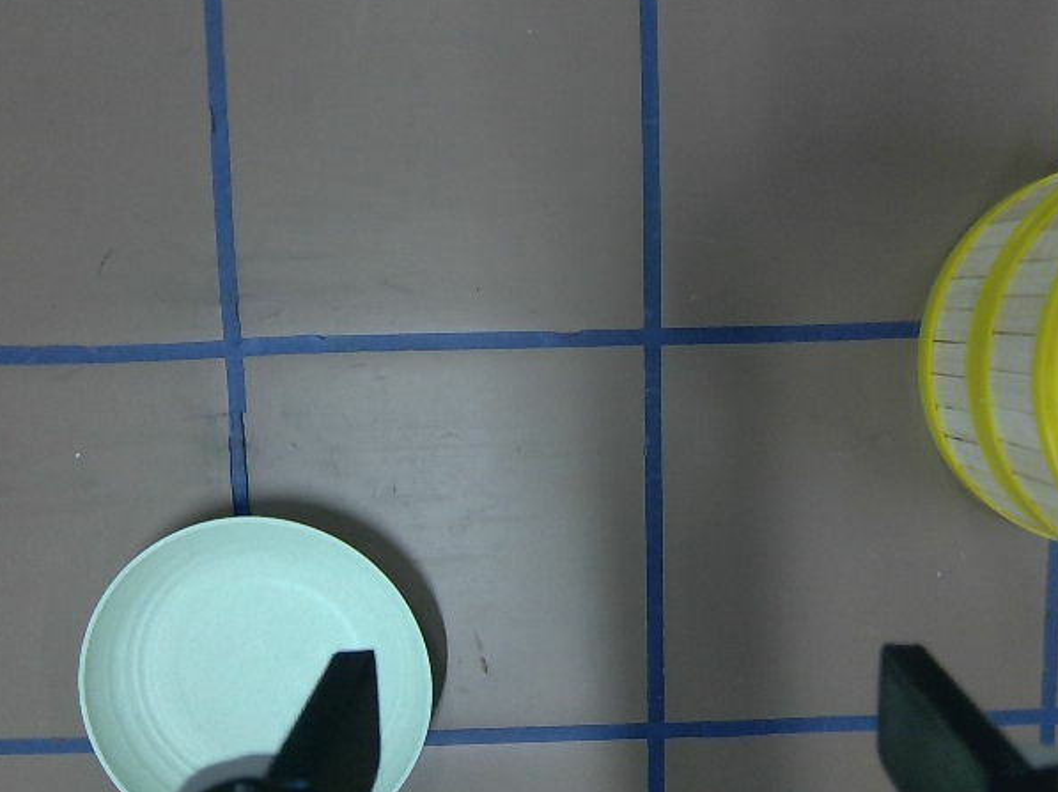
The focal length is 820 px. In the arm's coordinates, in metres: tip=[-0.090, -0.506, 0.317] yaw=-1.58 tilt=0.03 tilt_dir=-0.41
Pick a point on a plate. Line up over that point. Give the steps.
Plate: at (210, 644)
Where the gripper would land: (576, 426)
Error right in the picture ≈ -0.217 m
Error up in the picture ≈ -0.125 m
Picture right, in the arm's axes = (cos(yaw), sin(yaw)) = (cos(-1.58), sin(-1.58)) = (-0.009, -1.000)
Picture up, in the arm's axes = (-sin(yaw), cos(yaw)) = (1.000, -0.009)
Move = error right × picture right + error up × picture up = -0.217 × (-0.009, -1.000) + (-0.125) × (1.000, -0.009) = (-0.123, 0.218) m
Target = tip + move = (-0.090, -0.506) + (-0.123, 0.218) = (-0.213, -0.288) m
Length of the move = √((-0.123)² + 0.218²) = 0.250 m
Lined up before the move (within 0.02 m)? 0.250 ≥ 0.02, so no
